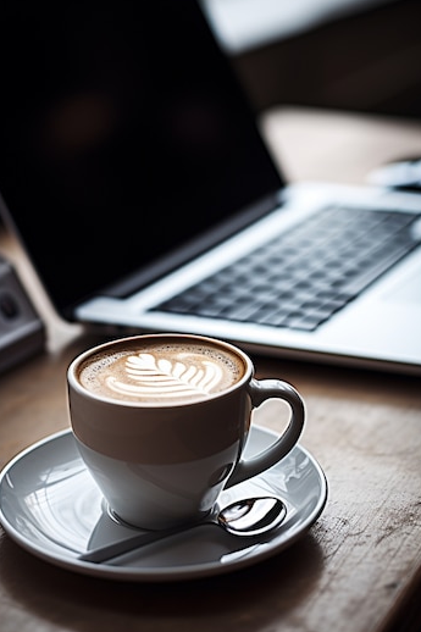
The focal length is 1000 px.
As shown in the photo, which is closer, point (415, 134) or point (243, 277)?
point (243, 277)

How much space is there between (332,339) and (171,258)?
0.23 metres

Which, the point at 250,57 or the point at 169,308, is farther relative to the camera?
the point at 250,57

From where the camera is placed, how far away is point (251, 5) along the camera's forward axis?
230 centimetres

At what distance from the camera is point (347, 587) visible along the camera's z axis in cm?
51

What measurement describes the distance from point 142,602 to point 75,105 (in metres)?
0.51

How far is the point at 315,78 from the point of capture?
2.24 m

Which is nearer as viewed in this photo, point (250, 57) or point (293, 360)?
point (293, 360)

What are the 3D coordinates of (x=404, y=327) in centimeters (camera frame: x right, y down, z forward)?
(15, 1, 76)

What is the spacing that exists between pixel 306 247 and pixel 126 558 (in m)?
0.50

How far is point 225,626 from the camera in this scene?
1.57ft

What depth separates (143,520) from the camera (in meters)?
0.53

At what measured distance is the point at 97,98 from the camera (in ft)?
2.96

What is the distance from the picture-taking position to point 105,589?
1.66 feet

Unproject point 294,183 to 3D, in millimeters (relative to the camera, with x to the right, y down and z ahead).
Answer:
(101, -158, 1192)

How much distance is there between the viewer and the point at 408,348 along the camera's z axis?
735mm

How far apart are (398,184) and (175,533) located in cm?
70

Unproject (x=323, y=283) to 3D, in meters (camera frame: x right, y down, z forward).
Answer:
(0.10, -0.03, 0.85)

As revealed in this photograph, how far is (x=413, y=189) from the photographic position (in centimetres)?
111

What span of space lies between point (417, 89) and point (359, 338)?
2230 millimetres

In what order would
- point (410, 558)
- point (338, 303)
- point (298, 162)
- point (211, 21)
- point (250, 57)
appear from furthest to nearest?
point (250, 57), point (298, 162), point (211, 21), point (338, 303), point (410, 558)

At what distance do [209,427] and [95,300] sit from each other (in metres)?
0.34

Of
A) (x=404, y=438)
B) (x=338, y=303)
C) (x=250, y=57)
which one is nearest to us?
(x=404, y=438)
